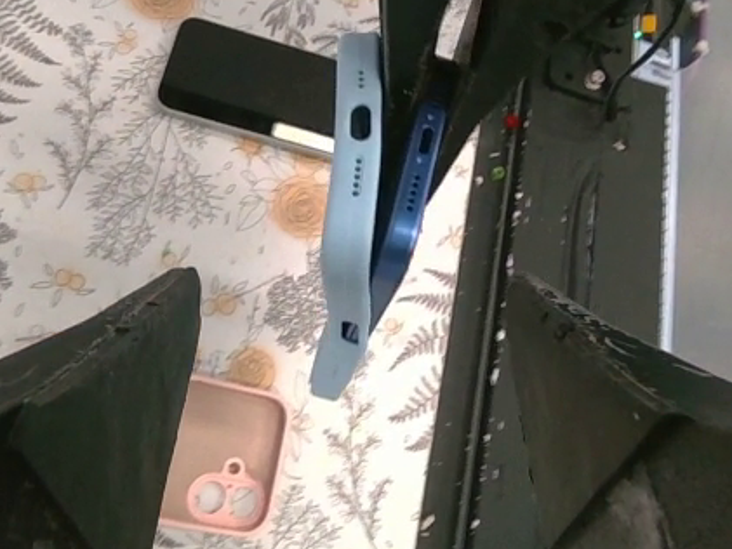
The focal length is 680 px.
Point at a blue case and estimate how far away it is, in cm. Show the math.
Position in the image: (357, 158)
Edges: (325, 214), (374, 218)
Span in pixels = sqrt((374 - 325)^2 + (218 - 214)^2) = 49 px
Physical span: about 1.1 cm
Depth = focal length * physical span / span in pixels = 680 * 1.1 / 49 = 15.3 cm
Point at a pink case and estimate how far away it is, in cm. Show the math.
Position in the image: (225, 463)
Edges: (210, 531), (242, 387)
Span in pixels = sqrt((242 - 210)^2 + (531 - 387)^2) = 148 px
Physical span: about 7.5 cm
Depth = focal length * physical span / span in pixels = 680 * 7.5 / 148 = 34.5 cm
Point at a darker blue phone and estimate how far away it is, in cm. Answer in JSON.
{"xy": [407, 214], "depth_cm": 16.3}
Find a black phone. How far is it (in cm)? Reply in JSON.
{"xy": [244, 84], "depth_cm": 43.5}
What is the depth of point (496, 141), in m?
0.49
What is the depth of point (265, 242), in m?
0.41
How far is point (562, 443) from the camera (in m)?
0.11
